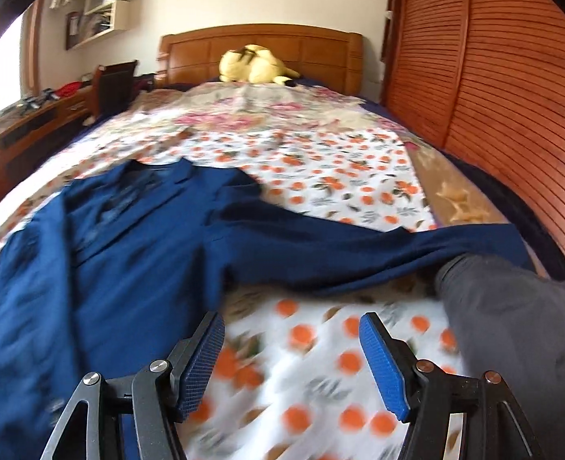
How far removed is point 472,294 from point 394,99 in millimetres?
1343

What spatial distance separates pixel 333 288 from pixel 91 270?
303 mm

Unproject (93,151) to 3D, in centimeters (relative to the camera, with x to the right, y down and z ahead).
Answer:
(-64.4, -28.2, 64.5)

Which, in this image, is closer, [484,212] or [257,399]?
[257,399]

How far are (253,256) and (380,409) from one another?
19.2 centimetres

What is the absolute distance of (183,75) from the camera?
1443 millimetres

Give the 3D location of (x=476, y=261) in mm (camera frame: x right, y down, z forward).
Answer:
(193, 28, 194)

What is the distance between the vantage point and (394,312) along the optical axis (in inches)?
9.22

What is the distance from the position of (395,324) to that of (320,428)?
13.0cm

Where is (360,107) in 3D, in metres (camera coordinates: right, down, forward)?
(0.383, -0.626, 1.119)

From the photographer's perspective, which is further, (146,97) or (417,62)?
(146,97)

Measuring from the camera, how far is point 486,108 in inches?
18.98

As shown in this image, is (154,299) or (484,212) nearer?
(154,299)

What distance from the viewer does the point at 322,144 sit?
2.020 feet

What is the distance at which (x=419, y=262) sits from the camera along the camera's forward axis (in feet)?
0.81

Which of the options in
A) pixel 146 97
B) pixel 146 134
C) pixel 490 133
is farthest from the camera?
pixel 146 97

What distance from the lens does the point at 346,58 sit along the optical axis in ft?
4.65

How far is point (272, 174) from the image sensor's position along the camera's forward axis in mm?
466

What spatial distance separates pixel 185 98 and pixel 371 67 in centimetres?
130.9

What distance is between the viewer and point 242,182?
390 mm

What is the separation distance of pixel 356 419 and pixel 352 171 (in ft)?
1.44

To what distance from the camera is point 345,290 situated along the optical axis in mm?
249

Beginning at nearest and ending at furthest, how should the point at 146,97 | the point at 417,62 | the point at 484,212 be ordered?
the point at 484,212 → the point at 417,62 → the point at 146,97
